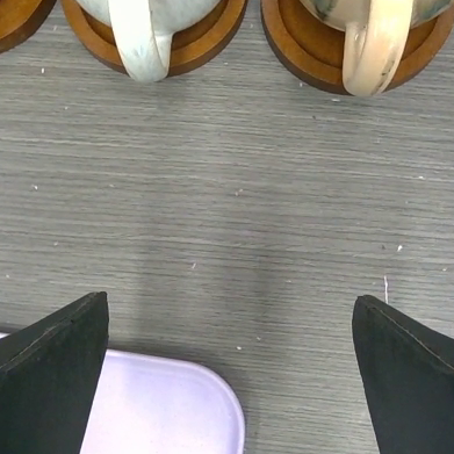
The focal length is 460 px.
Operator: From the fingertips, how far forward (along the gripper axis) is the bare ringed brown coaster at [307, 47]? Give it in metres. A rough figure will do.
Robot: 0.17
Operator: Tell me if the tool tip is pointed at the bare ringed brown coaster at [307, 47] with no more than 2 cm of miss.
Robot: nope
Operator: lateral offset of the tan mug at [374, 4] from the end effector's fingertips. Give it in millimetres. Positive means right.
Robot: +55
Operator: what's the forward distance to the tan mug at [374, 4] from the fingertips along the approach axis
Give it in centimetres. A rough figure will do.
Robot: 10
